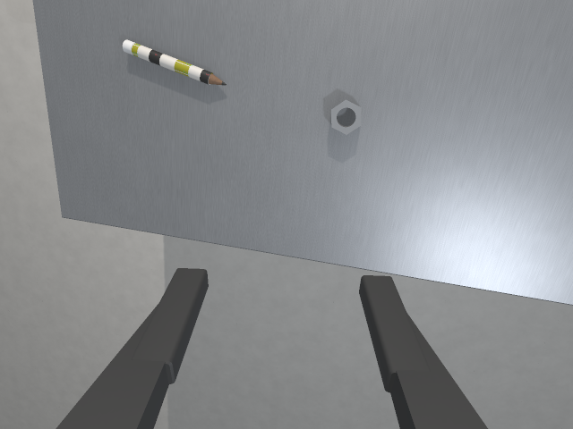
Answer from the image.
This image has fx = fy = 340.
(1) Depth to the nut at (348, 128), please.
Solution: 29.5 centimeters
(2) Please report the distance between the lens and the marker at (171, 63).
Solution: 30.6 centimeters
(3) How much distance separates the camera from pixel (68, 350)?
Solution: 171.1 centimeters
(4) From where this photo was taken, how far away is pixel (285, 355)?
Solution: 148.4 centimeters
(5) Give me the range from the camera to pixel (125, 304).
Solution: 154.7 centimeters
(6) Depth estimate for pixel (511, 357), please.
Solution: 129.9 centimeters
